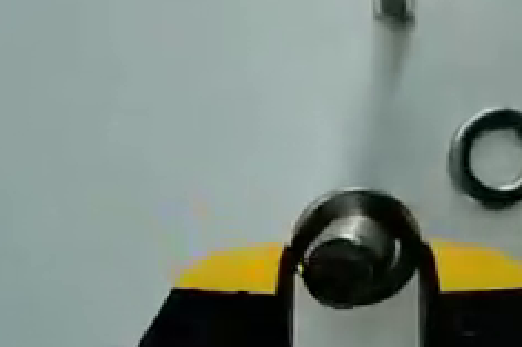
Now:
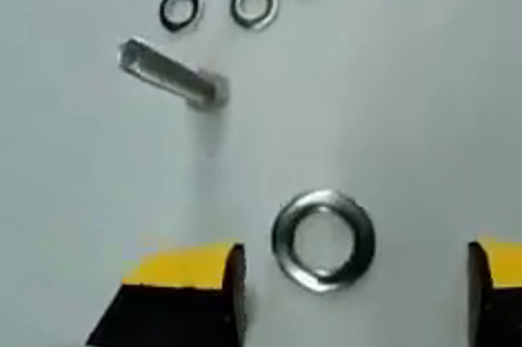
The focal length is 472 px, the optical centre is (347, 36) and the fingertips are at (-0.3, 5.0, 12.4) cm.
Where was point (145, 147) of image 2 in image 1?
[321, 56]
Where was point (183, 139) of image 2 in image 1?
[365, 50]
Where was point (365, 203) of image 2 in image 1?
out of view
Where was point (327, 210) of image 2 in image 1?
[507, 127]
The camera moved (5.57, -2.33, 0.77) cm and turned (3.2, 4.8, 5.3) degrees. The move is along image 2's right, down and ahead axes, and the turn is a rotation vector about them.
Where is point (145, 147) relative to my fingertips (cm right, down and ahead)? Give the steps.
Match in image 1: (321, 56)
Lens distortion: too large to triangulate
Estimated depth ~ 16.9 cm
Right of the camera ~ -7.9 cm
Down from the camera ~ 4.4 cm
Offset = (right, down, depth) - fingertips = (-7.9, 4.4, 16.9) - (-0.3, 5.0, 12.4) = (-7.6, -0.6, 4.5) cm
Is that point where the fingertips would close? no
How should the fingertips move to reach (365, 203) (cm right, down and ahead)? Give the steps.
Match in image 1: out of view, so can't triangulate
Estimated depth ~ 15.9 cm
Right of the camera ~ 0.6 cm
Down from the camera ~ 5.9 cm
Offset = (right, down, depth) - fingertips = (0.6, 5.9, 15.9) - (-0.3, 5.0, 12.4) = (0.9, 0.9, 3.5) cm
Is that point where the fingertips would close? no
